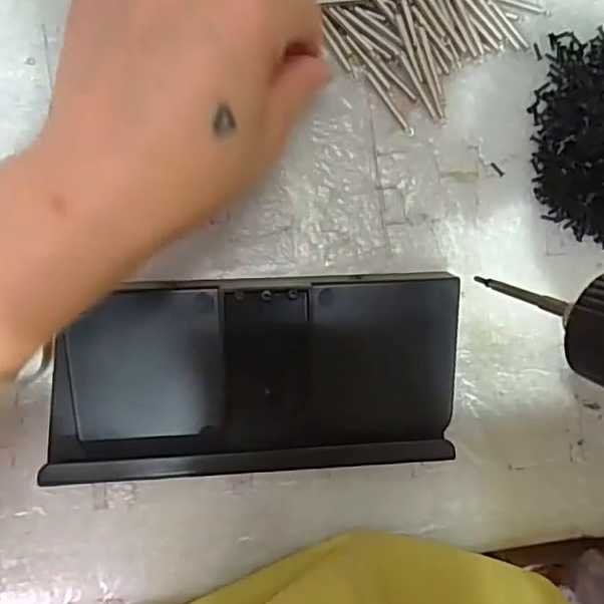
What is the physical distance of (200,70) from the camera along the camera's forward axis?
168 mm

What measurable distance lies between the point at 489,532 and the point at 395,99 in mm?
205

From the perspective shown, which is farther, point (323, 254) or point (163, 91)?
point (323, 254)

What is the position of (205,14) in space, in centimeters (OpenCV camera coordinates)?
(-2.7, -8.1, 16.7)

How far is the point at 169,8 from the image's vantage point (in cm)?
16.7

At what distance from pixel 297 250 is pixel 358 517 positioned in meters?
0.126

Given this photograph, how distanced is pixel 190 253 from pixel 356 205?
79 mm

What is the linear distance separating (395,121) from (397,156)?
0.051 feet

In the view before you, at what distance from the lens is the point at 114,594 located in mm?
259

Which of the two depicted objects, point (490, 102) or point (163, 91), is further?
point (490, 102)

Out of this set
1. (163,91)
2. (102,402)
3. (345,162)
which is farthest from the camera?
(345,162)

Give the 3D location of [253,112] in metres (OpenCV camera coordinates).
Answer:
(-0.015, -0.059, 0.184)

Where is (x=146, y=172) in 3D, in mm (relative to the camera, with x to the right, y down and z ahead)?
(-45, -38, 173)

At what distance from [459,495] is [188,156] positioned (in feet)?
0.640

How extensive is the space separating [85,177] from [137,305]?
8.4cm

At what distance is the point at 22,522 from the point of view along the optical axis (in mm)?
254

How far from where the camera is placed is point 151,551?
0.261m

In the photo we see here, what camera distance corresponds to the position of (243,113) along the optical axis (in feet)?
0.592

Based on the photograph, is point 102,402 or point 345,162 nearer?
point 102,402

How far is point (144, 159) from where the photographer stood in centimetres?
17.2

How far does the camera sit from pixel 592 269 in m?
0.283

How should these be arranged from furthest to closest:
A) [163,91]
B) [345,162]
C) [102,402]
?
1. [345,162]
2. [102,402]
3. [163,91]

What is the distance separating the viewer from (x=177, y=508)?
263 mm
